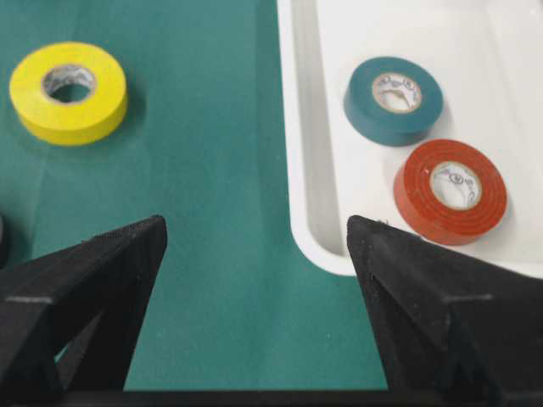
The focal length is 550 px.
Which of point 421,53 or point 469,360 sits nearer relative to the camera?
point 469,360

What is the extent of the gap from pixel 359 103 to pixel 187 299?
0.18 m

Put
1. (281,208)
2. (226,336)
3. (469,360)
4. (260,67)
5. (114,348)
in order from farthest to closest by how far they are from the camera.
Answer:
(260,67)
(281,208)
(226,336)
(114,348)
(469,360)

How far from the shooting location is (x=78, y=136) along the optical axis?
1.175ft

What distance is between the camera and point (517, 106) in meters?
0.44

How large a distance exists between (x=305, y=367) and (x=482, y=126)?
0.23 metres

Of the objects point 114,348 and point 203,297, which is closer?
point 114,348

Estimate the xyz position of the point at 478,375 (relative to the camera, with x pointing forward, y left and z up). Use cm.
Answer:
(7.9, -3.0, -2.3)

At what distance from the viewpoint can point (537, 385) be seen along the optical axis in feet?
0.26

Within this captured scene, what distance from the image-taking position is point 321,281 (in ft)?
1.14

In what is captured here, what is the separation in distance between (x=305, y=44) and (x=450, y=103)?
0.12 metres

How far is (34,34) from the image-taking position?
0.40 meters

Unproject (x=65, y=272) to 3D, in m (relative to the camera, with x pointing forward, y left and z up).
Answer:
(0.103, 0.038, -0.011)

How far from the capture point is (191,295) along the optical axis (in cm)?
33.0

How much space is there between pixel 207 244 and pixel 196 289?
0.03 m

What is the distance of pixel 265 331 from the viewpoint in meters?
0.33

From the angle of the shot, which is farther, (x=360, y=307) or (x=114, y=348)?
(x=360, y=307)

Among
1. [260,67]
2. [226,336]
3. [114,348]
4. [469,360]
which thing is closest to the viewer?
[469,360]

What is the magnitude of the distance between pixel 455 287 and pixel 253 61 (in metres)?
0.35

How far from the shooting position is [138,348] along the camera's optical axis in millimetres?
311

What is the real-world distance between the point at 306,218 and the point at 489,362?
0.808ft

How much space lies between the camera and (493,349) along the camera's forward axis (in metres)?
0.08

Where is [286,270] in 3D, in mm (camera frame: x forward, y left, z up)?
(346, -11, -37)
